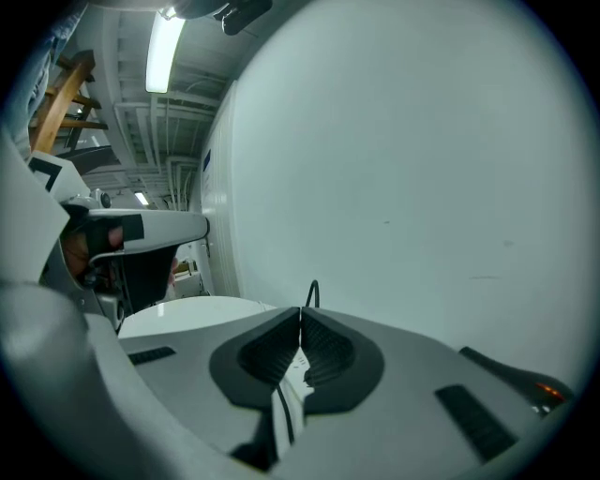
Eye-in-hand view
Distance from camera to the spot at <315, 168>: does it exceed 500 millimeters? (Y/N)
N
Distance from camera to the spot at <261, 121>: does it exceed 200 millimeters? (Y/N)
Y
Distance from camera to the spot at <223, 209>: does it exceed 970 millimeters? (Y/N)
N
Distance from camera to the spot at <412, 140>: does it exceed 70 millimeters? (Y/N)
Y
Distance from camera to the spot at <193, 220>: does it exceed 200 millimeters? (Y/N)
N
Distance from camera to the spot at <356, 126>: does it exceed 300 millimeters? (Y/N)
N
